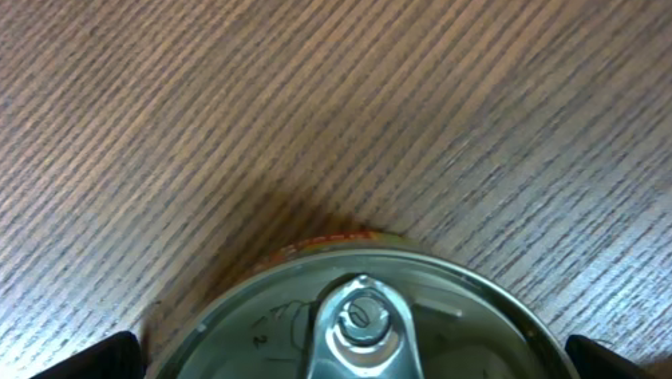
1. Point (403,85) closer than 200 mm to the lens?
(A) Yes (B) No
A
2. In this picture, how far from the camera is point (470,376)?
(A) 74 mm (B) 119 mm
A
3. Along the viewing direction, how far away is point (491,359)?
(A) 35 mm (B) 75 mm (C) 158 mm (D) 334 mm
B
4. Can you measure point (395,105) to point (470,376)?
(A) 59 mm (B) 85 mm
A
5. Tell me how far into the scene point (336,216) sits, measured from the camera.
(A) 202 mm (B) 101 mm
B
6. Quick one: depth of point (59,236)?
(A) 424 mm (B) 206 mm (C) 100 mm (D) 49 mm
C
